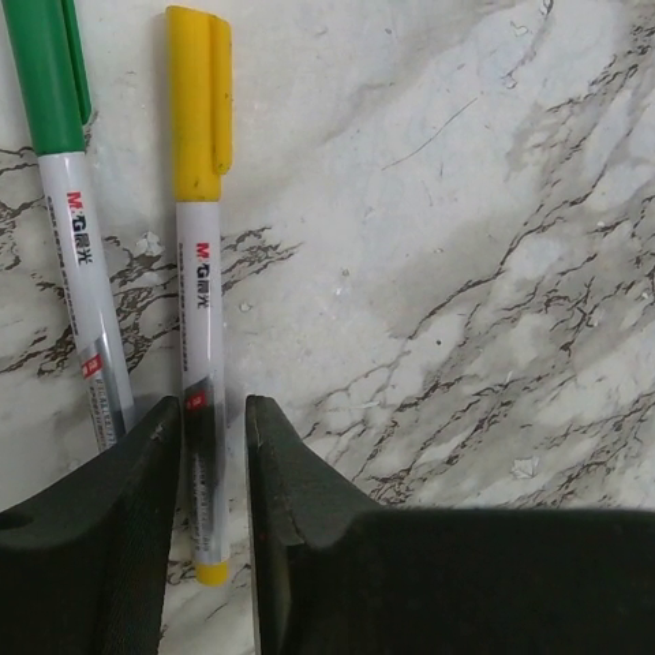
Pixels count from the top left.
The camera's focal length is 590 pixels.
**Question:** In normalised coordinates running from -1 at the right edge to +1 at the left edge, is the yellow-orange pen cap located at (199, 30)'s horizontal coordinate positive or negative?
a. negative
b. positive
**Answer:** b

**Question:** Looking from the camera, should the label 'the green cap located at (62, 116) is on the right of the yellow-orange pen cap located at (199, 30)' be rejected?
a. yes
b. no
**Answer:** a

